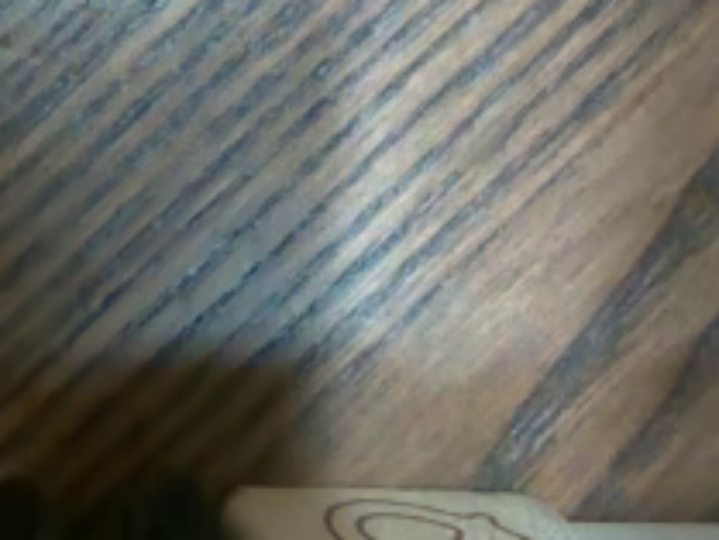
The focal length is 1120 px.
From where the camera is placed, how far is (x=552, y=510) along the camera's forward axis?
0.351 ft

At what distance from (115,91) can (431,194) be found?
0.097 feet

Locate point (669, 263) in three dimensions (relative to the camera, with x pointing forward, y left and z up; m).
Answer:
(0.112, -0.027, 0.001)

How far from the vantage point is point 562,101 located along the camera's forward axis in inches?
4.15

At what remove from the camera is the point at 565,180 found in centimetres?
10.7

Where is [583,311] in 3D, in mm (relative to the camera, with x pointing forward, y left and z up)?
(110, -19, -3)

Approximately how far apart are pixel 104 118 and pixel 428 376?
0.037 meters

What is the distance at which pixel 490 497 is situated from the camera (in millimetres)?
108

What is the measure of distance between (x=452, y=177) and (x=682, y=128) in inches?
0.86

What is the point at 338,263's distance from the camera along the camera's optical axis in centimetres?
10.1

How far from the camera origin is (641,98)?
108 mm

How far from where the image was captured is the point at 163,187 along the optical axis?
95 millimetres

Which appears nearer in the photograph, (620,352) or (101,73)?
(101,73)

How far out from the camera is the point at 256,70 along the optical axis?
96 mm

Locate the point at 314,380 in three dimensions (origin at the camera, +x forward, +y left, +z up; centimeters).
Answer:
(10.3, 0.4, -1.0)

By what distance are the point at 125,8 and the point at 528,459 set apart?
5.5 centimetres

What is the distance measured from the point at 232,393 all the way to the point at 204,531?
0.020m

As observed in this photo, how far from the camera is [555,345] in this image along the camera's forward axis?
4.32 inches
